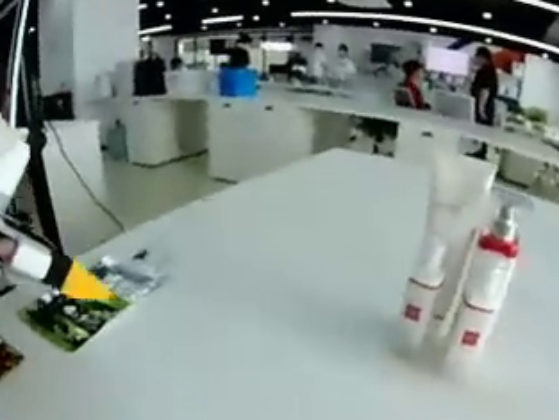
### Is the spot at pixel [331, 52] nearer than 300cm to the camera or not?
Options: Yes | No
No

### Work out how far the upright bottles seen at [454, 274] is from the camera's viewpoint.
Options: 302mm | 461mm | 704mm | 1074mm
302mm

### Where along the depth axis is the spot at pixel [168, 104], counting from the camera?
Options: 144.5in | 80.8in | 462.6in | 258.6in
144.5in

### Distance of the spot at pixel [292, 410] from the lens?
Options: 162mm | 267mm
267mm

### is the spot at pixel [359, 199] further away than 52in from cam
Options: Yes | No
No

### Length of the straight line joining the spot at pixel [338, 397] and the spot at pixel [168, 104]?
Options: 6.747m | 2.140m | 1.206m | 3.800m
3.800m

